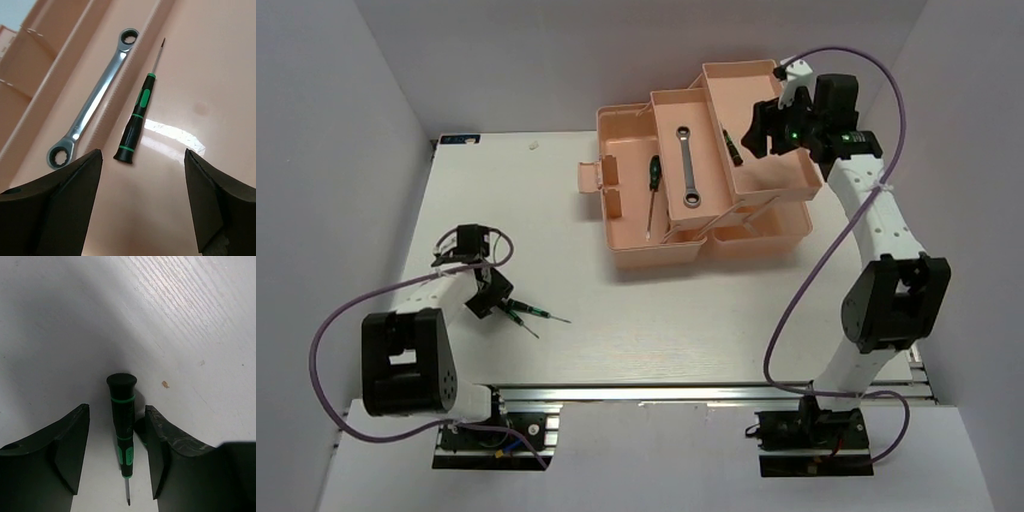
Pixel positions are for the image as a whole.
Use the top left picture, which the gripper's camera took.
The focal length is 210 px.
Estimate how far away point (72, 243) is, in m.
0.097
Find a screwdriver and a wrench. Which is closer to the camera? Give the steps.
Screwdriver: at (135, 125), depth ~ 21.5 cm
Wrench: at (90, 104), depth ~ 29.4 cm
Compare the depths: 21.5 < 29.4
Closer: screwdriver
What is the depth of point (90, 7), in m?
0.294
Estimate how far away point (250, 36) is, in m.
0.236
